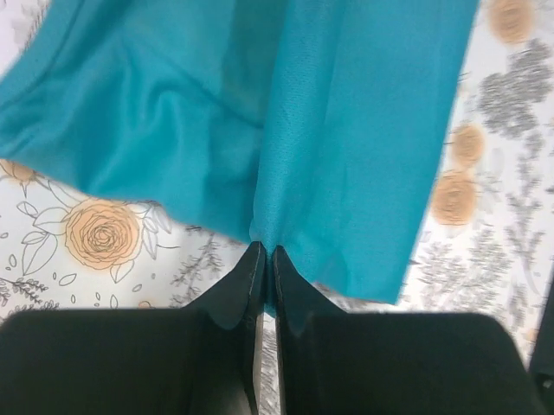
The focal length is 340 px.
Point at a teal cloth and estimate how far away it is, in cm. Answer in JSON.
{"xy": [280, 121], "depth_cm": 14.5}
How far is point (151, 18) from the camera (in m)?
0.18
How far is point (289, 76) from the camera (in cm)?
14.4
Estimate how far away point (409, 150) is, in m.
0.22
